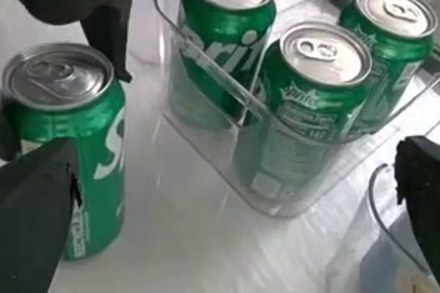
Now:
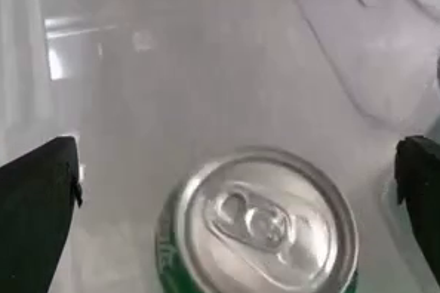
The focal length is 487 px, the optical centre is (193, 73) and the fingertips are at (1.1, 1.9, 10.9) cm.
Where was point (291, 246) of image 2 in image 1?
[71, 81]
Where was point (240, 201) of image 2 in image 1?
[45, 64]
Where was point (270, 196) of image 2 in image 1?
[64, 67]
